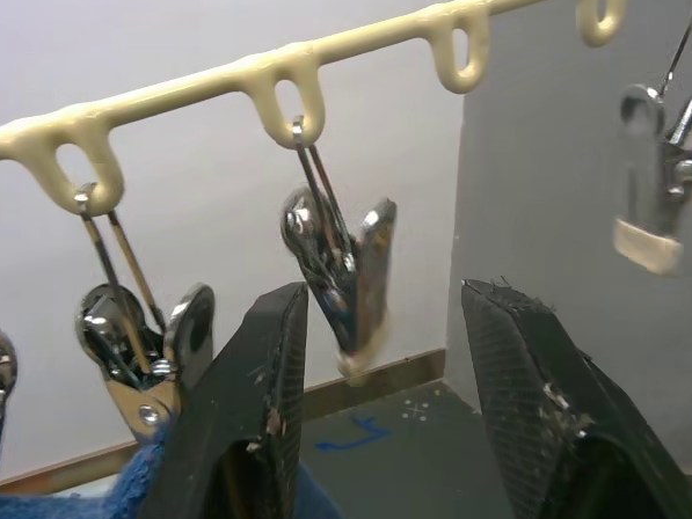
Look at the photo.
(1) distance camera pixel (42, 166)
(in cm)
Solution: 11.3 centimeters
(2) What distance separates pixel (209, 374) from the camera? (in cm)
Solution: 7.1 centimeters
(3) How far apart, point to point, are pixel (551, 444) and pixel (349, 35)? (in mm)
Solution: 109 millimeters
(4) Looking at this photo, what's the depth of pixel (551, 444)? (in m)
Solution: 0.064 meters
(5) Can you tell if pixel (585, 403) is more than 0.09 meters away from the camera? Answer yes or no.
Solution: No
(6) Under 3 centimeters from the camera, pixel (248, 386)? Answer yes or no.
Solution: No
